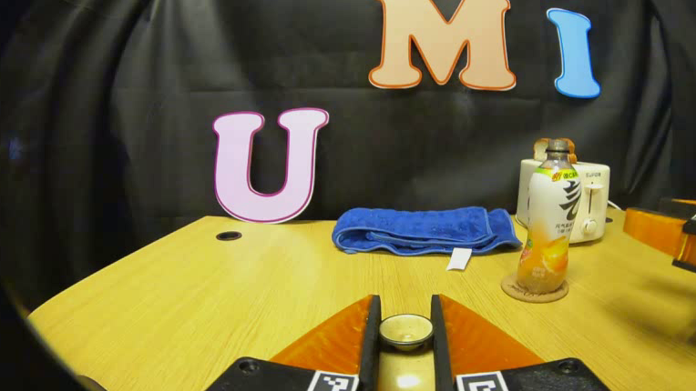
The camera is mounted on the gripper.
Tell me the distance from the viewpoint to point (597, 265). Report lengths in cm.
30.5
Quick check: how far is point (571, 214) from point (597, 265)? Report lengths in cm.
17.4
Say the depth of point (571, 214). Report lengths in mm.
242
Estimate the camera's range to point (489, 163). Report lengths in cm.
62.3
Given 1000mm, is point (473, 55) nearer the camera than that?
Yep
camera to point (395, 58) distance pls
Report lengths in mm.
598
